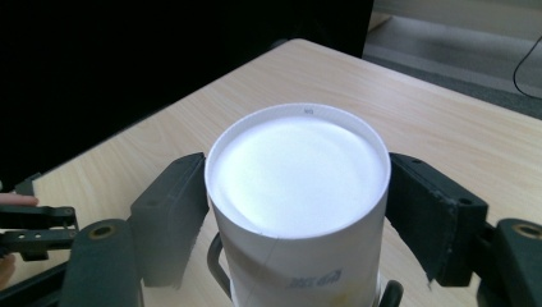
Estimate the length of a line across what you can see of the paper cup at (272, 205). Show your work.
True span ≈ 4.3 cm
Endpoints: (212, 205), (385, 205)
Apparent span = 385 - 212 = 173 px
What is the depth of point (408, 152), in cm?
32.5
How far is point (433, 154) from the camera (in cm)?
31.8
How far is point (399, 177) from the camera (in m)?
0.085
